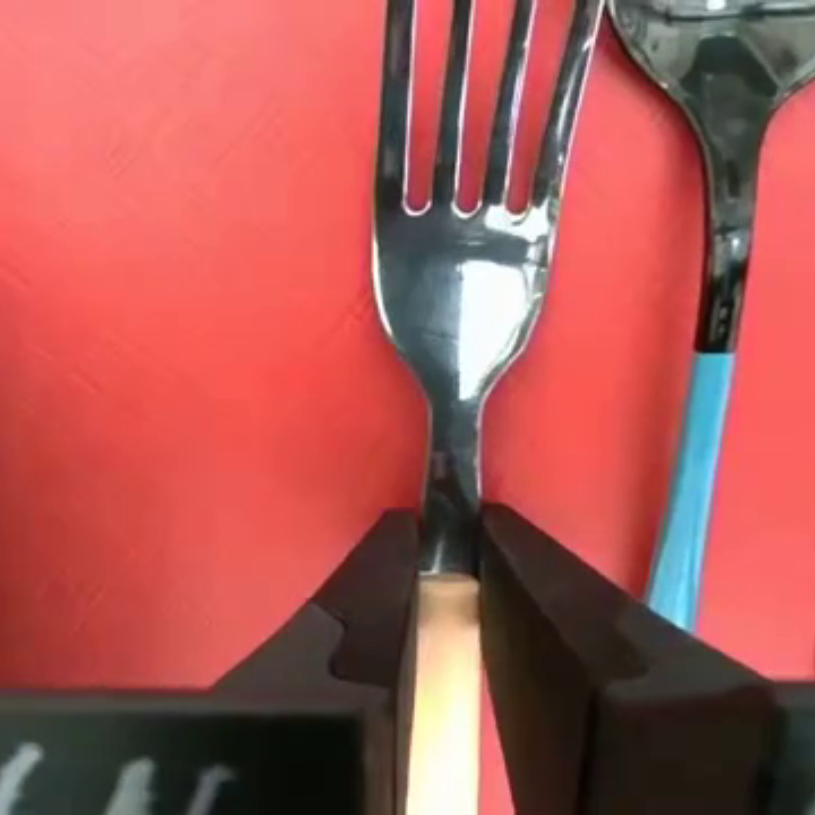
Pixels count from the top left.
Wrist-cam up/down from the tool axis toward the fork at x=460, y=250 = up
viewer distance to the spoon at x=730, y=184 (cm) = 9.0
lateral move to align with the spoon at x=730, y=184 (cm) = 3.5 right
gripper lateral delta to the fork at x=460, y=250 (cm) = 0.2 right
